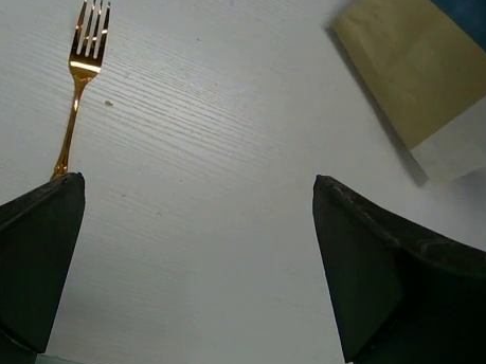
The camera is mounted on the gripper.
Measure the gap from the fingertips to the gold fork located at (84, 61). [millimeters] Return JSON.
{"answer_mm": 238}
